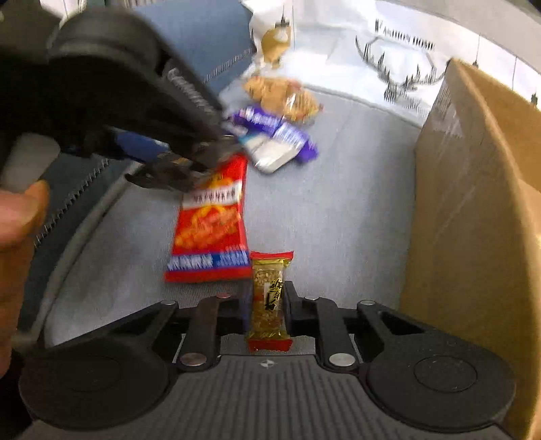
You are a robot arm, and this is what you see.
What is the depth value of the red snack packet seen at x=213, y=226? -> 19.6 centimetres
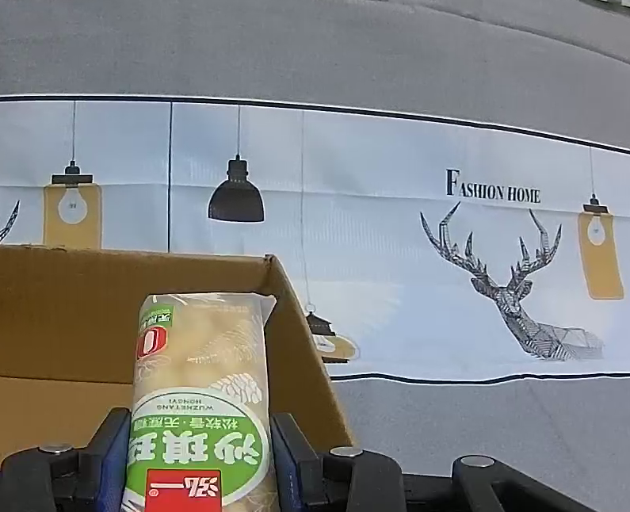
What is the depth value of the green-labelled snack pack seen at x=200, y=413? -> 12.9 centimetres
